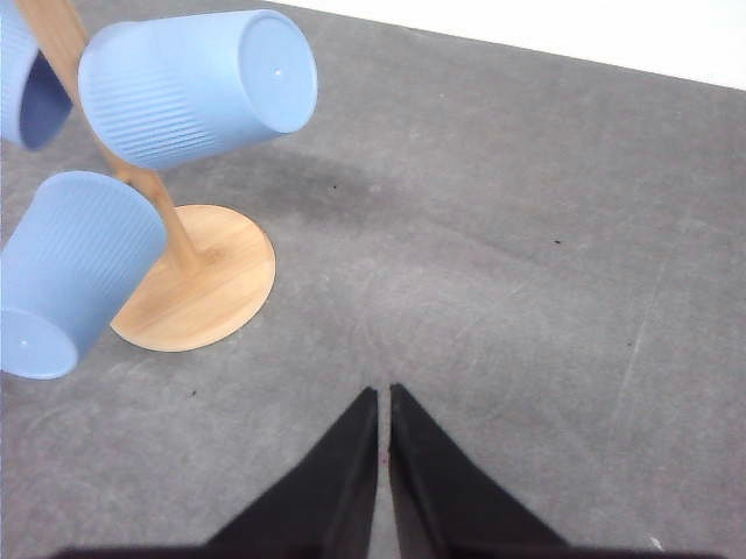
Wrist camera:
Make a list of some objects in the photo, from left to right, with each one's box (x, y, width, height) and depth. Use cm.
1. light blue cup: [0, 171, 167, 207], 28.3 cm
2. light blue cup: [0, 0, 71, 149], 31.3 cm
3. wooden mug rack: [16, 0, 259, 352], 46.7 cm
4. light blue cup: [79, 9, 238, 160], 25.9 cm

